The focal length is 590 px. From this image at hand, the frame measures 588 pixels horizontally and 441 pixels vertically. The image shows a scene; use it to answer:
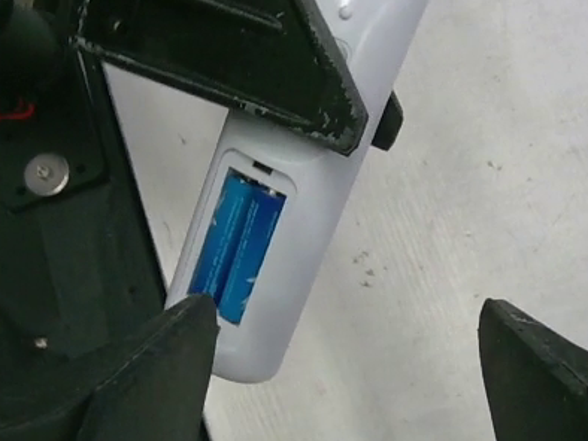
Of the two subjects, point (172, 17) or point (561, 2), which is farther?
point (561, 2)

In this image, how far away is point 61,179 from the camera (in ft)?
1.287

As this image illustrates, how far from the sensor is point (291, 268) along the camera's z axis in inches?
6.98

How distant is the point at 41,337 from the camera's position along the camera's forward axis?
0.373 meters

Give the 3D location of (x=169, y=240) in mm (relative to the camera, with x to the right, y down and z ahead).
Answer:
(-77, 13, 378)

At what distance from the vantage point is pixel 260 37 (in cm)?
15.7

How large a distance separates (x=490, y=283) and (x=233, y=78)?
23.3cm

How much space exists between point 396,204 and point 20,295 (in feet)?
0.789

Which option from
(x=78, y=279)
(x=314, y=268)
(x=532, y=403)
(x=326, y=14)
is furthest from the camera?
(x=78, y=279)

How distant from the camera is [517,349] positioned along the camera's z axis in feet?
0.361

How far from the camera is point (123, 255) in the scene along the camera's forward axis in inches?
14.95

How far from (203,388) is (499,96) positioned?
0.301 meters

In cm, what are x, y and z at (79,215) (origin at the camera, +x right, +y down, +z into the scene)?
(-13.6, -0.3, 39.1)

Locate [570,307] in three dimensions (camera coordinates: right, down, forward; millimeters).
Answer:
(161, 51, 327)

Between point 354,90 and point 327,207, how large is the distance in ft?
0.122

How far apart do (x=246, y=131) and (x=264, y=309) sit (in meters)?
0.053

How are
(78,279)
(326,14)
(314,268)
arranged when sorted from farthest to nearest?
(78,279) → (314,268) → (326,14)

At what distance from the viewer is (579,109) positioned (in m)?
0.358

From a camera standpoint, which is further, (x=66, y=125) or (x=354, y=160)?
(x=66, y=125)

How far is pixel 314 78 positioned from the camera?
0.153m

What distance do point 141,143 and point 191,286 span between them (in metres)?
0.236

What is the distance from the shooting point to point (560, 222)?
0.341 m

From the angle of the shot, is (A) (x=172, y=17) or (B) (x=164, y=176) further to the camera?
(B) (x=164, y=176)
